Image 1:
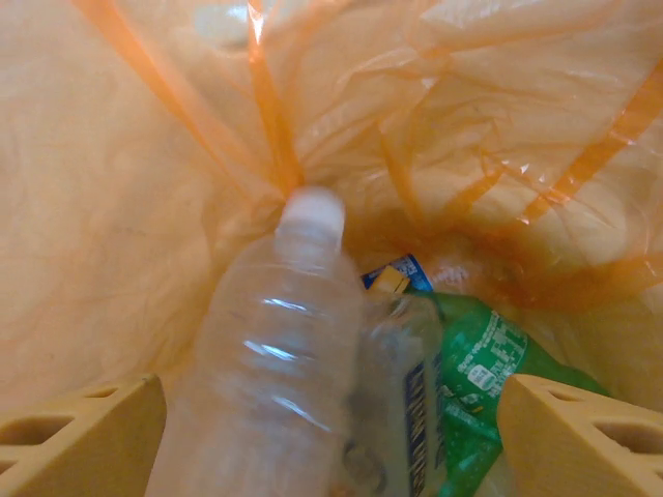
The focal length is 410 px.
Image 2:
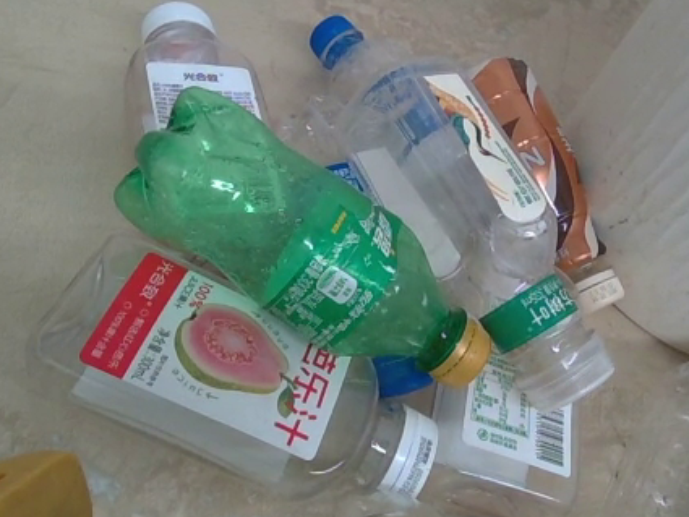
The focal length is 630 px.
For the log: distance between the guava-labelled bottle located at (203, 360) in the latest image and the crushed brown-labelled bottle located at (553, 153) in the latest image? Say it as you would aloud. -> Twenty-three centimetres.
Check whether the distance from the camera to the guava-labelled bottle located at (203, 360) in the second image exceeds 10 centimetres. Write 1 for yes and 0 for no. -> 1
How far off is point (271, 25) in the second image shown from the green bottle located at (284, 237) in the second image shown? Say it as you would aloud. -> Twenty-five centimetres.
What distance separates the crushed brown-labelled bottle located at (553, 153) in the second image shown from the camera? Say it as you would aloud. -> Thirty-six centimetres.
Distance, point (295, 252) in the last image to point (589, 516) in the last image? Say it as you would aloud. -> Nineteen centimetres.
